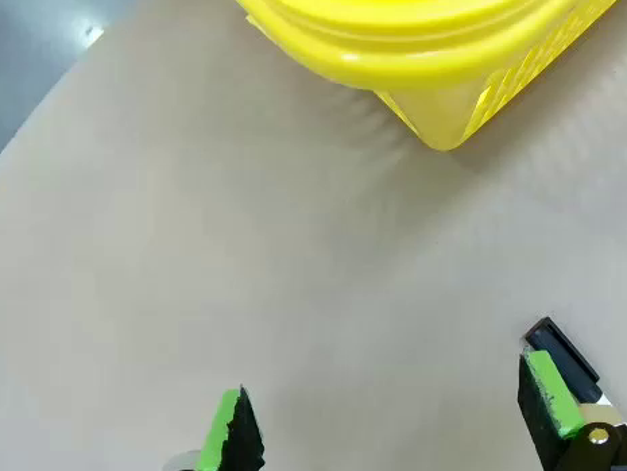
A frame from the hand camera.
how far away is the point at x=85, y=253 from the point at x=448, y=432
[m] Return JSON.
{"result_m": 0.246}
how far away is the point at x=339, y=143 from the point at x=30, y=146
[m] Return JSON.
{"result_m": 0.241}
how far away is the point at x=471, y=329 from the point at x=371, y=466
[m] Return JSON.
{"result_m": 0.089}
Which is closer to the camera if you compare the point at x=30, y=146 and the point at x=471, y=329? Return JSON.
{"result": "point at x=471, y=329"}
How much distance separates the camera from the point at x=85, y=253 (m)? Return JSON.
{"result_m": 0.300}
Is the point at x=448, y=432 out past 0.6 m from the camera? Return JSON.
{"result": false}
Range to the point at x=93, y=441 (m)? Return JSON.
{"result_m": 0.286}
